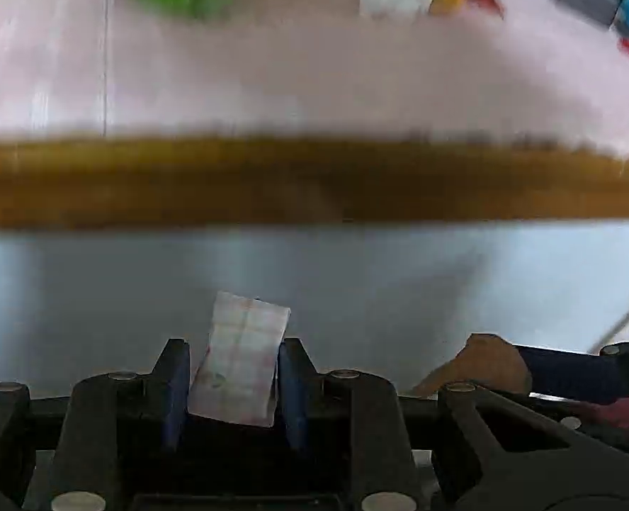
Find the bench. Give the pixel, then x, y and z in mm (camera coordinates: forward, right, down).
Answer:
(227, 193), at (216, -36, -26)

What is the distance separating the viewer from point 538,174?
24.6 centimetres

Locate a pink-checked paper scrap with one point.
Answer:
[241,361]

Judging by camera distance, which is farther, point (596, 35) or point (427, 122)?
point (596, 35)

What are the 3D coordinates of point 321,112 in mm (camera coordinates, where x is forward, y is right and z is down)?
(193, 3, -53)

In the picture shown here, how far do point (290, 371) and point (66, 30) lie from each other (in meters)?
0.174

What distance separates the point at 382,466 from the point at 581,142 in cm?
23.1

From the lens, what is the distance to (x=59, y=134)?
155 millimetres

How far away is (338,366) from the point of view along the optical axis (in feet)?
1.402

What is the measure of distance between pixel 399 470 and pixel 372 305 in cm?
29.9

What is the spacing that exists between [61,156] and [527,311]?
1.389ft

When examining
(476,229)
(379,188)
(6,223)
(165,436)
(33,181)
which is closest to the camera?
(165,436)

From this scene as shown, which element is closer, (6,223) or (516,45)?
(6,223)

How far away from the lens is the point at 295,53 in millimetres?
219

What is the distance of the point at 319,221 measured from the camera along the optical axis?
0.250 m

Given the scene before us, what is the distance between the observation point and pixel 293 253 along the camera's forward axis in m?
0.300

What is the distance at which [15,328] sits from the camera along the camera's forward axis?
0.283 m

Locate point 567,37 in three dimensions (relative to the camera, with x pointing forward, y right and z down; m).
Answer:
(0.382, 0.220, -0.176)

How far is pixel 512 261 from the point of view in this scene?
38.6 cm
